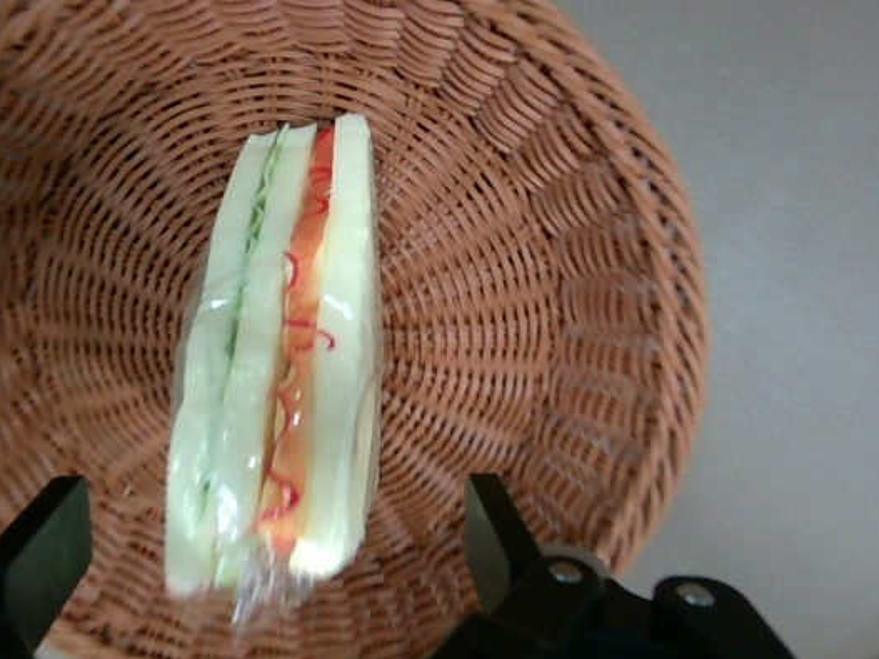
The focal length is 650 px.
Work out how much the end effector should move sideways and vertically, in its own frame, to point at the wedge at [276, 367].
The gripper should go 11 millimetres to the left and 24 millimetres up.
